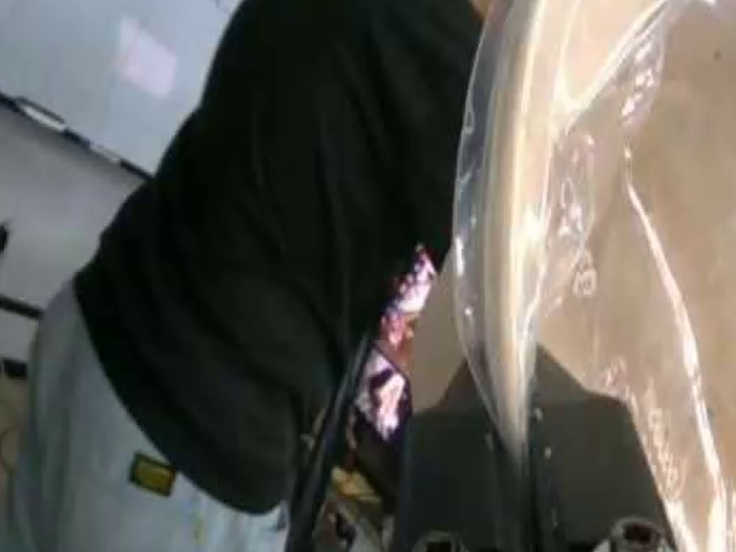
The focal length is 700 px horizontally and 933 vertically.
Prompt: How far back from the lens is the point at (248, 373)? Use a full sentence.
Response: The picture puts the point at (248, 373) at a depth of 0.80 metres.

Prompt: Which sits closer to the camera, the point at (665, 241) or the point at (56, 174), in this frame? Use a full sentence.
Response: The point at (665, 241) and the point at (56, 174) differ in depth, and the closer of them is the point at (665, 241).

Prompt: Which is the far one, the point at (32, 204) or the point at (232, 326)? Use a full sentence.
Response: When the point at (32, 204) and the point at (232, 326) are compared by camera distance, the farther is the point at (32, 204).

